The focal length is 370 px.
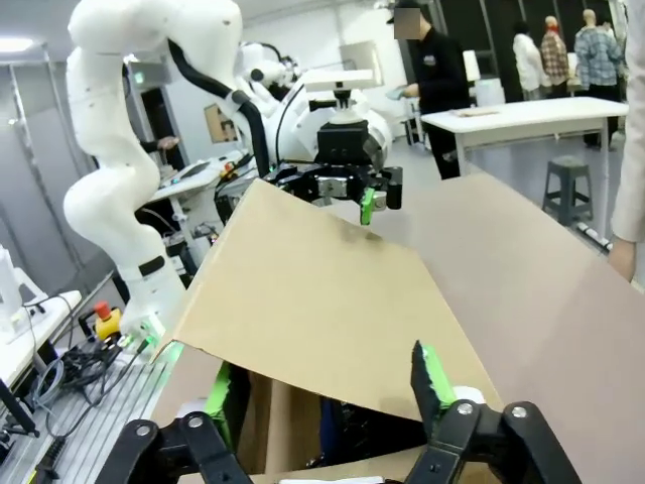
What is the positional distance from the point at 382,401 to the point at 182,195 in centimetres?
232.0

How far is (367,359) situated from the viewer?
177 millimetres

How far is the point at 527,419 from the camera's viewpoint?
0.09m

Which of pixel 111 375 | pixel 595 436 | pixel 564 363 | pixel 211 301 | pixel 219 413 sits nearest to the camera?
pixel 219 413

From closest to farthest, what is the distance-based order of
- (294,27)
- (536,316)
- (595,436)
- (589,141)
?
(595,436)
(536,316)
(589,141)
(294,27)

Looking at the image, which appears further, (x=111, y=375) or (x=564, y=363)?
(x=111, y=375)

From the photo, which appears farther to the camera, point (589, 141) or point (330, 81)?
point (589, 141)

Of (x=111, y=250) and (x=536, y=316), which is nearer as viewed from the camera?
(x=536, y=316)

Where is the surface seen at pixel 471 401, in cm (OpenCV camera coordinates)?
(4.9, 5.0, 10.8)

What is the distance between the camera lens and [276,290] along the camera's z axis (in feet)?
0.62

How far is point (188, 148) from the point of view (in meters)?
5.36

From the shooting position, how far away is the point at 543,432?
0.283 ft

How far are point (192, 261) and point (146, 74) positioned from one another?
4.10m

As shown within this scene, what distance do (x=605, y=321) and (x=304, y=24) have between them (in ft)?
18.72

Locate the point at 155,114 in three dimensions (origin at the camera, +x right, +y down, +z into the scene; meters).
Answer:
(-2.533, -2.074, 4.922)

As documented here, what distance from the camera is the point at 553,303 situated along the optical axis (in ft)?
1.20

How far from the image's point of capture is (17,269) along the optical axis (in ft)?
2.50

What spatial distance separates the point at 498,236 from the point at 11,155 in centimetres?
362.5

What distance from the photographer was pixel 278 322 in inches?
6.44

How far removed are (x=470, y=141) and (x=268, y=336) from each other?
146.1 centimetres

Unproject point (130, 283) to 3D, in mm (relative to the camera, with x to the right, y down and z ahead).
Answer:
(-381, 65, 660)

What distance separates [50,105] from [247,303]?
4.07 meters

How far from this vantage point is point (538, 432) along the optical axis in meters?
0.09
